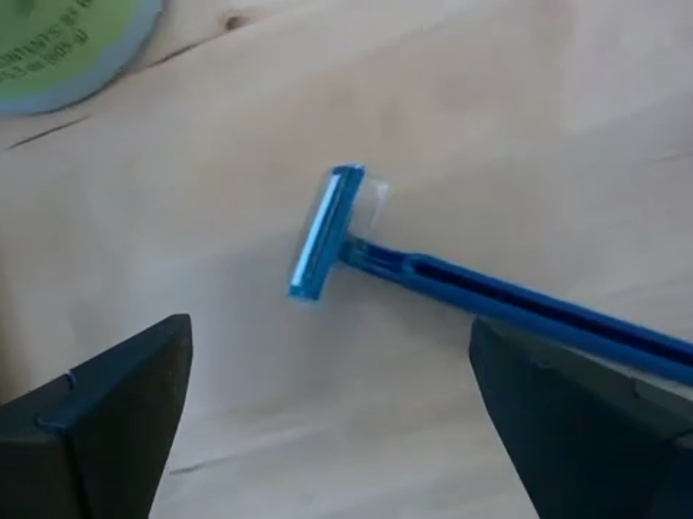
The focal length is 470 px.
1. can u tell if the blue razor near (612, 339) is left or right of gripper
right
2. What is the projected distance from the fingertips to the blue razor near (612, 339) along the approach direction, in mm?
19 millimeters
